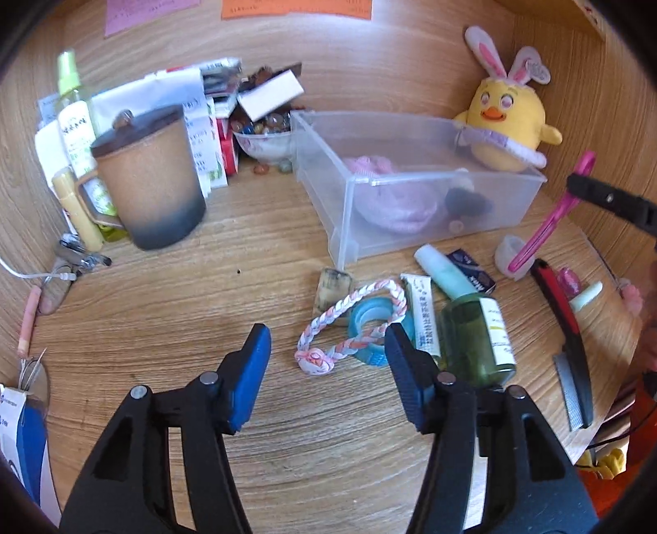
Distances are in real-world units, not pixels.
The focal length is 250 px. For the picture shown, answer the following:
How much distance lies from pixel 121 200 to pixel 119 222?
53 millimetres

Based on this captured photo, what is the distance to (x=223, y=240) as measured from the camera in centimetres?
20.8

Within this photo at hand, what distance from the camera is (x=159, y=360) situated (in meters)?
0.131

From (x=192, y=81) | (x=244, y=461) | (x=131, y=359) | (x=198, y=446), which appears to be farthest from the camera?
(x=192, y=81)

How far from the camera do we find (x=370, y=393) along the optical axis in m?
0.130

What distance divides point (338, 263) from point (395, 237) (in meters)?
0.049

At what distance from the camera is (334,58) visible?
0.272 m

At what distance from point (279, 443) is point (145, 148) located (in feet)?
0.680

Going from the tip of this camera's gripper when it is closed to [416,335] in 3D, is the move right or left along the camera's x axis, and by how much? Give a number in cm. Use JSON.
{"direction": "right", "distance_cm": 5.4}

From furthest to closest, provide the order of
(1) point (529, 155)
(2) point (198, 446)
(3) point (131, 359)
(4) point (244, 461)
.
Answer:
(1) point (529, 155) → (3) point (131, 359) → (4) point (244, 461) → (2) point (198, 446)

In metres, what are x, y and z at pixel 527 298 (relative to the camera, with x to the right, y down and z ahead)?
(0.181, 0.029, 0.176)

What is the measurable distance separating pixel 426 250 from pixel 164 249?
230mm

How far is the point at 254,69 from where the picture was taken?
258mm

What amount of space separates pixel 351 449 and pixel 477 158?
37.0 cm

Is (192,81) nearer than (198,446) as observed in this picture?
No

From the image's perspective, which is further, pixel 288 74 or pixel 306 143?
pixel 288 74

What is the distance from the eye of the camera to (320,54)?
26.4 centimetres

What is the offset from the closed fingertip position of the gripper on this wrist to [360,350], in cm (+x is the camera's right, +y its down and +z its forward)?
(1.8, 1.2, 0.5)

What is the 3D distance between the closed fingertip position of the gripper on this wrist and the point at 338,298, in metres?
0.034

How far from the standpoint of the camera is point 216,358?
138mm

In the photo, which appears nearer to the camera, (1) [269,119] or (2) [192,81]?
(2) [192,81]

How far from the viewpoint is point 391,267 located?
195 mm

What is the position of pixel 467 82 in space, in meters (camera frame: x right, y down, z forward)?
(0.260, -0.346, 0.327)

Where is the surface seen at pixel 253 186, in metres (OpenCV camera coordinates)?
(-0.086, -0.091, 0.268)

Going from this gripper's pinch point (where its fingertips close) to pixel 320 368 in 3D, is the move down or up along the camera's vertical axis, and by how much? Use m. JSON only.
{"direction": "down", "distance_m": 0.021}

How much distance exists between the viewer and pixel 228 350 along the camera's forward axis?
0.467ft

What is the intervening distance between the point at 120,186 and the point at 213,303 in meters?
0.120
